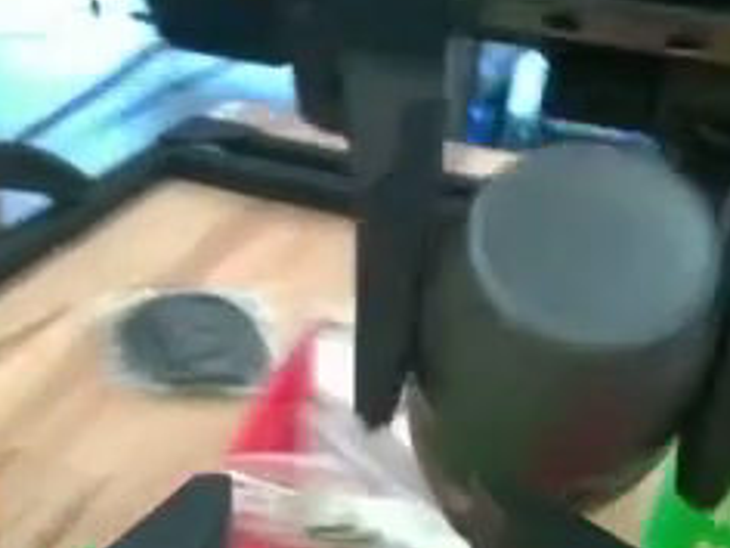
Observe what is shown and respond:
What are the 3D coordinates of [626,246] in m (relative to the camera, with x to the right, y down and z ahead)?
(0.032, -0.003, 0.130)

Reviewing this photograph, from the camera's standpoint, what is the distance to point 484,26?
0.594 ft

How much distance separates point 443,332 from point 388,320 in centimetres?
1.3

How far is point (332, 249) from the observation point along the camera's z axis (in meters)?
0.653

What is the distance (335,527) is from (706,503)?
16.1 cm

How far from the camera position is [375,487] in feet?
0.945

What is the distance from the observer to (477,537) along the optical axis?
0.102 m

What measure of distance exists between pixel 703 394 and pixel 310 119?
9.6 cm

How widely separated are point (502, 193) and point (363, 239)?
0.026 meters

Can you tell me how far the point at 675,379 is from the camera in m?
0.130

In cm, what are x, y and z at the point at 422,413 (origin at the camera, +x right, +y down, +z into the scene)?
(0.8, 2.1, 15.0)

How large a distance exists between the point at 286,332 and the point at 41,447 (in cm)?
15.8

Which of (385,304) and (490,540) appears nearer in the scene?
(490,540)

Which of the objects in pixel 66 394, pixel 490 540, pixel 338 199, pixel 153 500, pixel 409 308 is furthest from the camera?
pixel 338 199

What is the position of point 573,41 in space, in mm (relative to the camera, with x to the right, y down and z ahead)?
(37, -41, 186)

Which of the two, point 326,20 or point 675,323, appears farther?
point 326,20

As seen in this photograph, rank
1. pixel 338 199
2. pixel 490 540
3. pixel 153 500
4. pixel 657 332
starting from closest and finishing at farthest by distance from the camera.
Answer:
pixel 490 540 → pixel 657 332 → pixel 153 500 → pixel 338 199

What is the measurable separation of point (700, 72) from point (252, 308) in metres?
0.394

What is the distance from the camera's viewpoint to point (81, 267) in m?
0.594

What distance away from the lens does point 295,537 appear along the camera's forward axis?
300 millimetres

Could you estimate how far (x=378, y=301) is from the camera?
149 millimetres

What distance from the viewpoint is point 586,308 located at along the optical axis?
0.125 metres

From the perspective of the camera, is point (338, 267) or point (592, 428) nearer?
point (592, 428)
